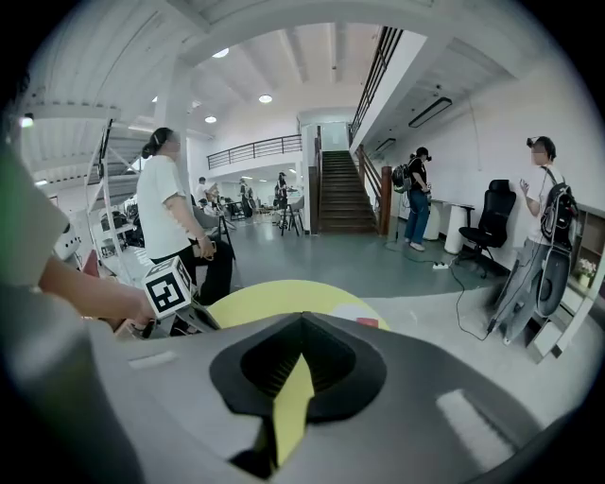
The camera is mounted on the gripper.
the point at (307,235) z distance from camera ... 2.736 m
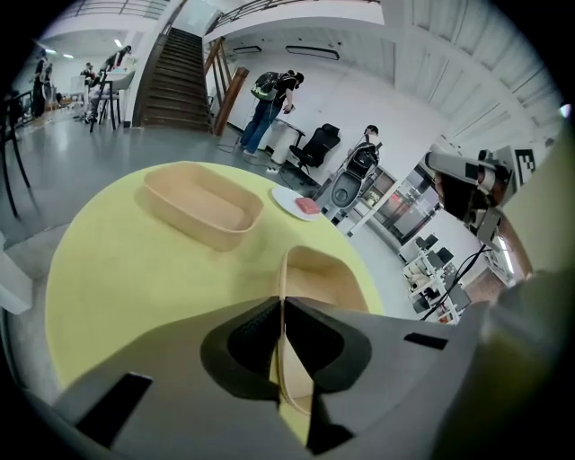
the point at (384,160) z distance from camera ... 1.823 m
